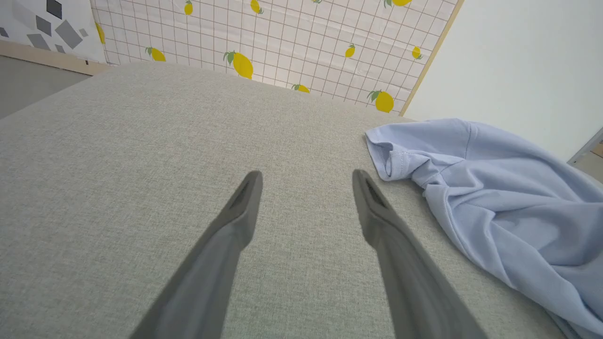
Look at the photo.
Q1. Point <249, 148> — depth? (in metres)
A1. around 0.254 metres

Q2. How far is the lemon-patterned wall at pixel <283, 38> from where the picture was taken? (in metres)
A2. around 0.823 metres

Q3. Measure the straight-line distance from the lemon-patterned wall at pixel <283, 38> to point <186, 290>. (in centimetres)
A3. around 90.2 centimetres

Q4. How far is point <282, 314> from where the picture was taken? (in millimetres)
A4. around 148 millimetres

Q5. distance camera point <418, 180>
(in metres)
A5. around 0.250 metres

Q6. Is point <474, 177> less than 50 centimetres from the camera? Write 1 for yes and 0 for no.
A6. 1

